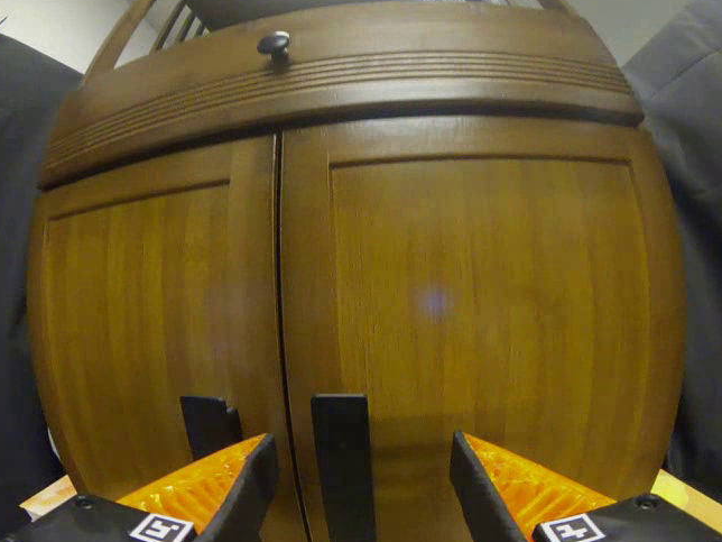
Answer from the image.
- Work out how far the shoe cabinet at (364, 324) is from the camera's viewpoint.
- 0.193 metres
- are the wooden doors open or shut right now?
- they're shut
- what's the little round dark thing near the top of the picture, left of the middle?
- a small dark knob
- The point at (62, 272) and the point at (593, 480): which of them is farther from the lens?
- the point at (62, 272)
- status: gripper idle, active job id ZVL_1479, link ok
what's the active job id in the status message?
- the active job id is ZVL_1479.
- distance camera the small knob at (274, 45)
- 0.203 metres
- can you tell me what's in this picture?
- it's a close view of a brown wooden cabinet with two doors and a dark knob above them, with the gripper's orange and black fingers at the bottom.
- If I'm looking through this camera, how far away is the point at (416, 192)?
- 0.196 metres
